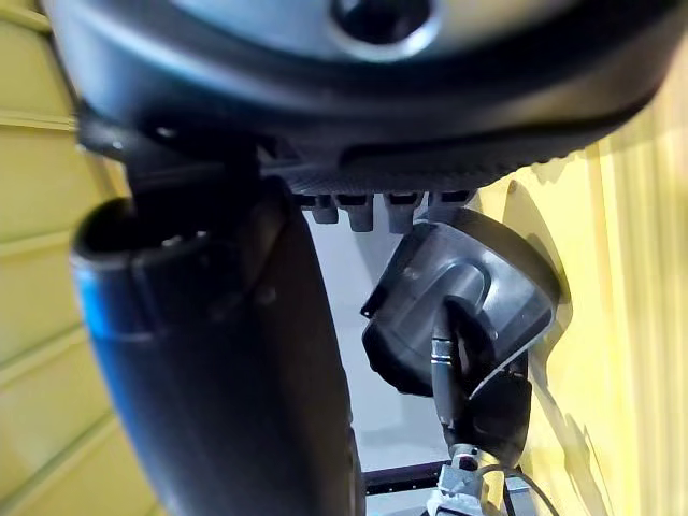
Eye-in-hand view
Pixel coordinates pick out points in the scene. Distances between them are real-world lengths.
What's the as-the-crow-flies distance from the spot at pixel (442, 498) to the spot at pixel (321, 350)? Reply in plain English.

The spot at pixel (442, 498) and the spot at pixel (321, 350) are 28 centimeters apart.

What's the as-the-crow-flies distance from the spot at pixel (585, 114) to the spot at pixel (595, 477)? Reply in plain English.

The spot at pixel (585, 114) and the spot at pixel (595, 477) are 29 centimeters apart.

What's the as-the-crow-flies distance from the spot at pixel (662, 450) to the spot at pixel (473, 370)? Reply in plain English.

The spot at pixel (662, 450) and the spot at pixel (473, 370) are 15 centimeters apart.

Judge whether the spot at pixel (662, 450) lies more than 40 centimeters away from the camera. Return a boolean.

False

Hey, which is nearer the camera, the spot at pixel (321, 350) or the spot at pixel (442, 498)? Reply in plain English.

The nearer to the camera, of the spot at pixel (321, 350) and the spot at pixel (442, 498), is the spot at pixel (321, 350).

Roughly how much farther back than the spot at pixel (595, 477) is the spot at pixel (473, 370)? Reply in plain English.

The camera's distance to the spot at pixel (473, 370) is greater than its distance to the spot at pixel (595, 477) by 8 centimeters.

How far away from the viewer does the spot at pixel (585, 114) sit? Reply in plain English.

As far as I can tell, the spot at pixel (585, 114) is 6 centimeters from the camera.

